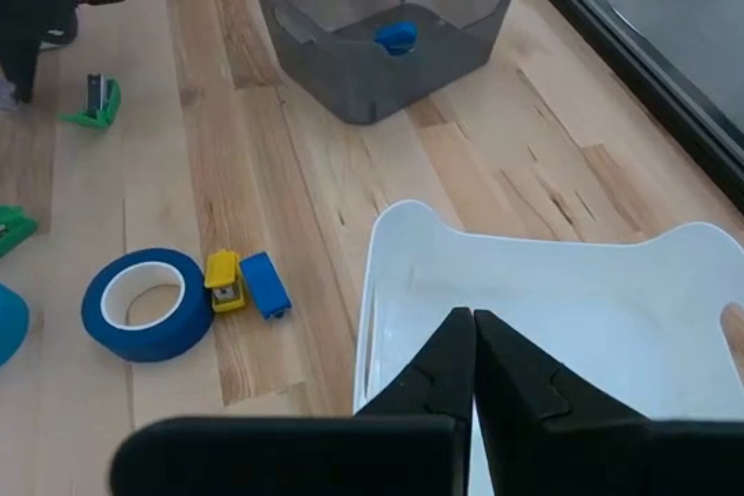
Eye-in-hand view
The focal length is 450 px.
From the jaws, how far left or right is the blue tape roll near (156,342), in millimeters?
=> left by 155 millimeters
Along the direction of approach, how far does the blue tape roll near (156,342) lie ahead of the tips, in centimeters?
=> ~10.7 centimeters
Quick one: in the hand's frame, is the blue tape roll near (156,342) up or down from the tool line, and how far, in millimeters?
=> down by 73 millimeters
